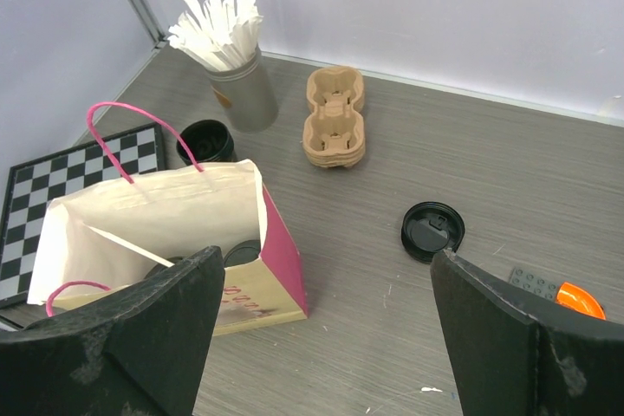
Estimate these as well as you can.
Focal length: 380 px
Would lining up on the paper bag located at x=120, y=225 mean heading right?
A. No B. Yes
A

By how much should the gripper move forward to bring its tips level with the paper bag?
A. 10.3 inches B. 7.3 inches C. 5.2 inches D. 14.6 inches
B

